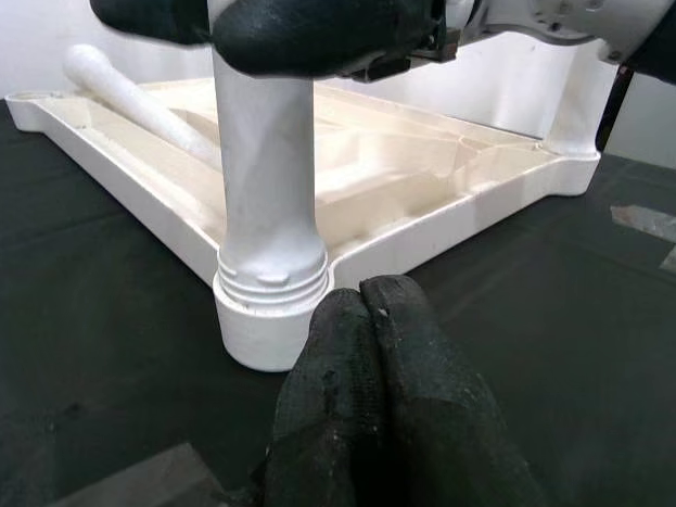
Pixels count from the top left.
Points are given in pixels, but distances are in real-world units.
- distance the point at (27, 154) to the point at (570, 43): 0.471 metres
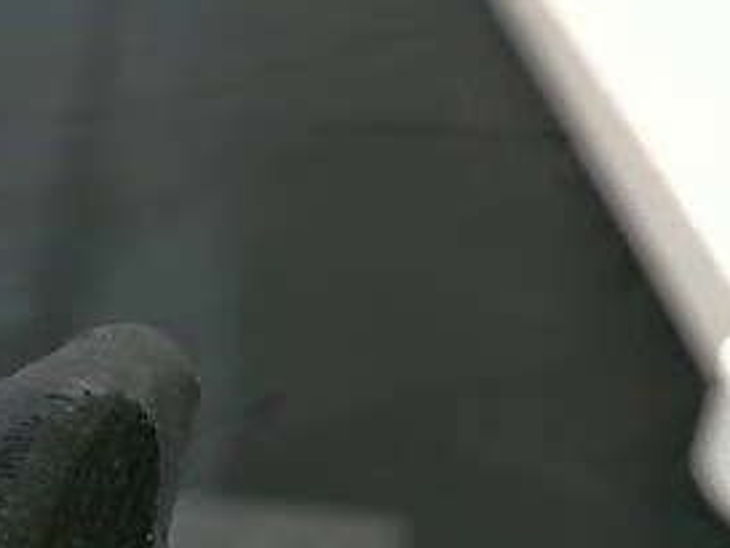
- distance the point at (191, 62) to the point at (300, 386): 0.206 metres
